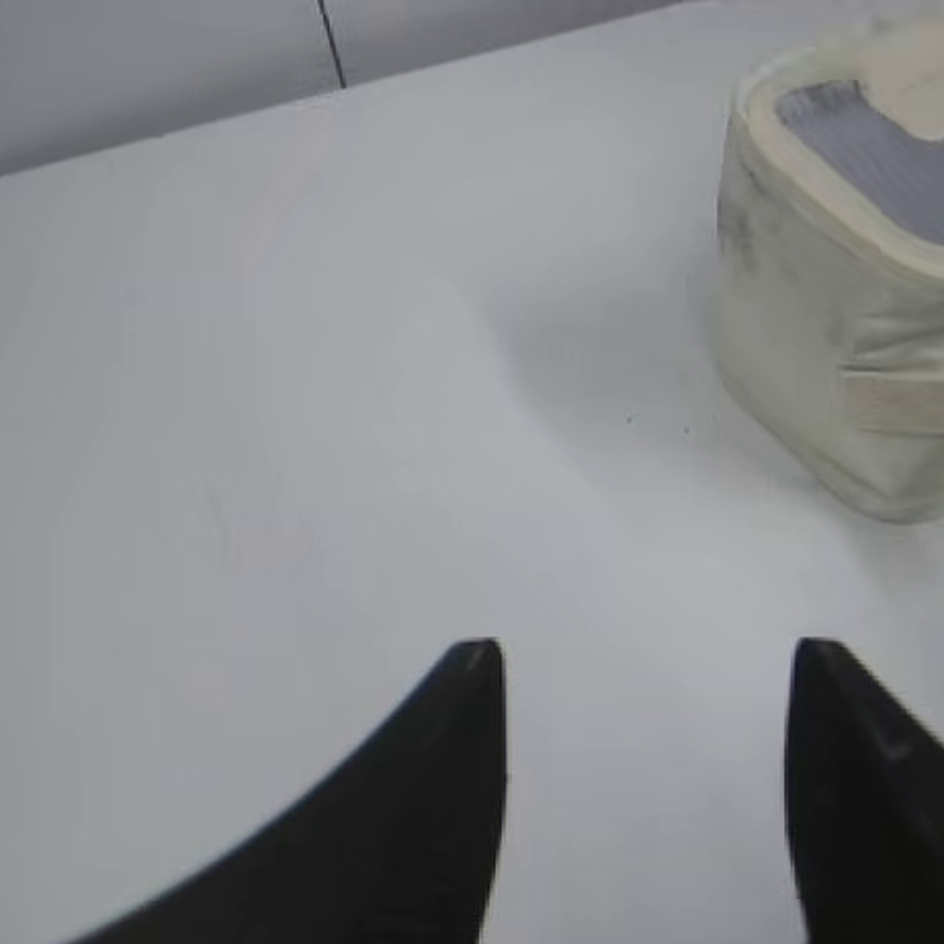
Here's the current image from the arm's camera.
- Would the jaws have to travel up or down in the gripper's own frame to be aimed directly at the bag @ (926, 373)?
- down
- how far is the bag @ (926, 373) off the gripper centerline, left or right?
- right: 111 mm
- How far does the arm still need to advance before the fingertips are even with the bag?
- around 263 mm
